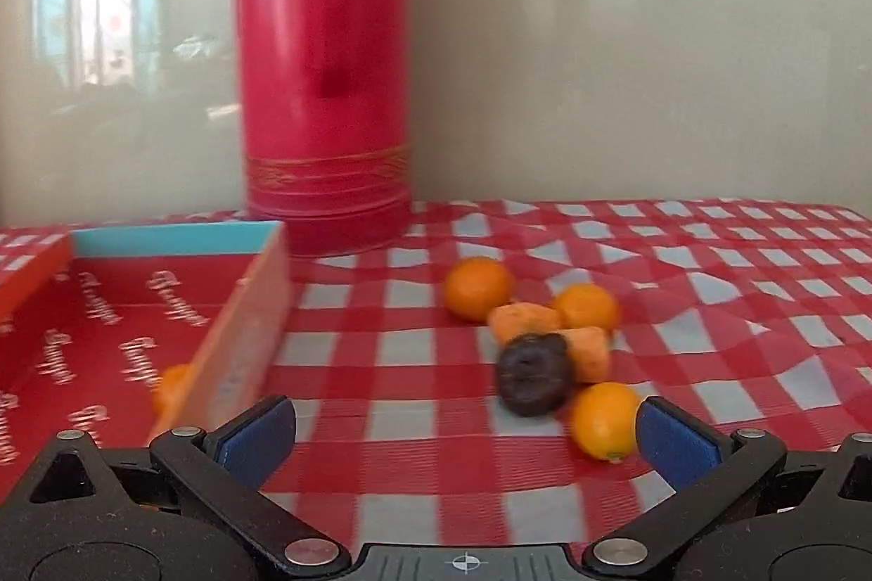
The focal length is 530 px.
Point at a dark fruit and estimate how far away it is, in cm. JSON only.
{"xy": [535, 366], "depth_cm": 23.5}
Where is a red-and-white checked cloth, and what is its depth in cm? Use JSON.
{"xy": [801, 319], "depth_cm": 31.3}
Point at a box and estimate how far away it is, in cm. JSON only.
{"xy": [35, 335], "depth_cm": 24.5}
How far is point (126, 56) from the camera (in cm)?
45.4
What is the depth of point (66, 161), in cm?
48.6
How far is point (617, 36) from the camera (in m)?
0.50
